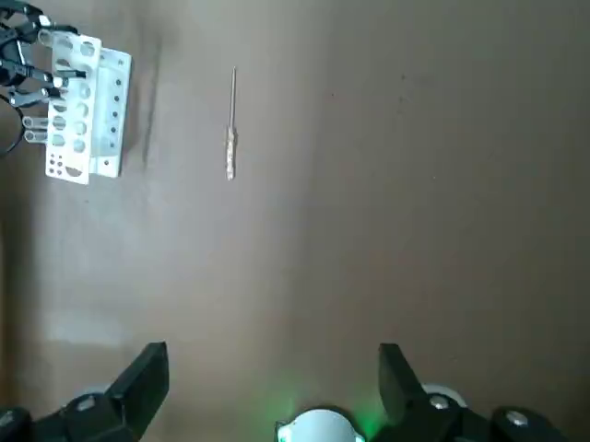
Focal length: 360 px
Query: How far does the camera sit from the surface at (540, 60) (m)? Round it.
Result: 0.59
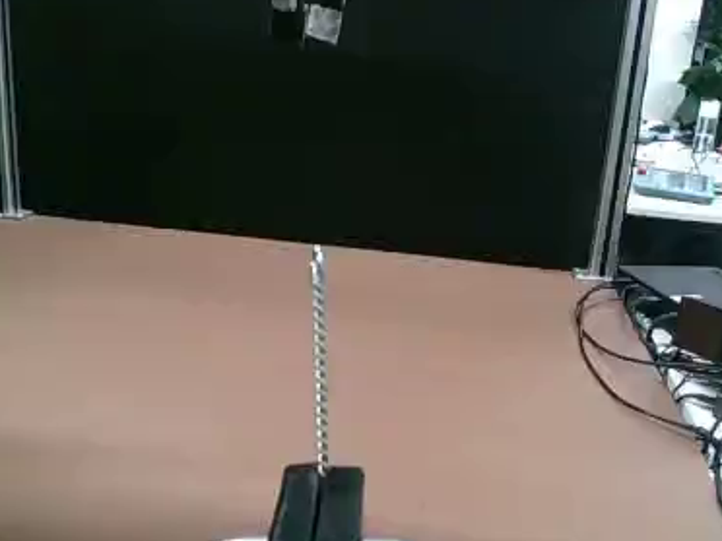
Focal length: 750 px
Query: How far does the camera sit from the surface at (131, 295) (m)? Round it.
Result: 1.15
